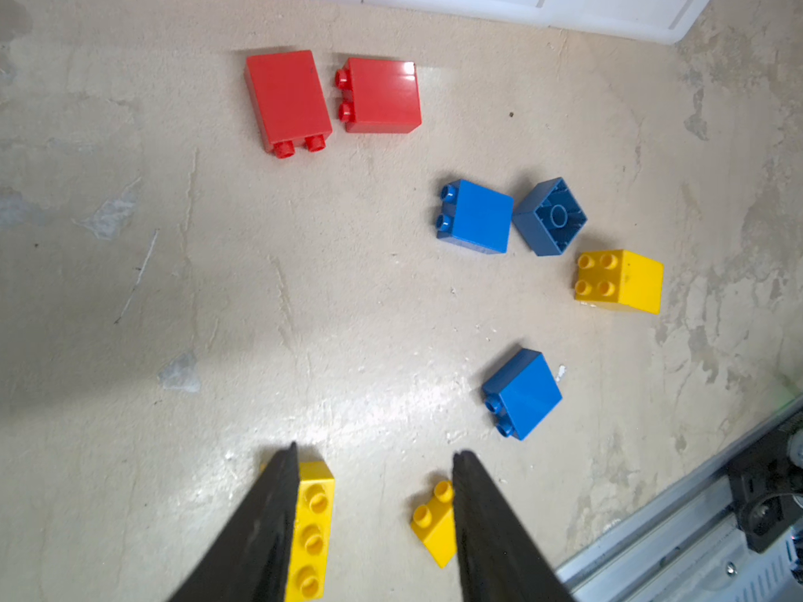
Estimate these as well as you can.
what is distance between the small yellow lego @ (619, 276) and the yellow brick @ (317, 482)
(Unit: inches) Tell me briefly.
Looks like 8 inches.
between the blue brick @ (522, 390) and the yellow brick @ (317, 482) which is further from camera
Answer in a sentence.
The blue brick is the more distant one.
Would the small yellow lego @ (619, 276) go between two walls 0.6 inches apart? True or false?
False
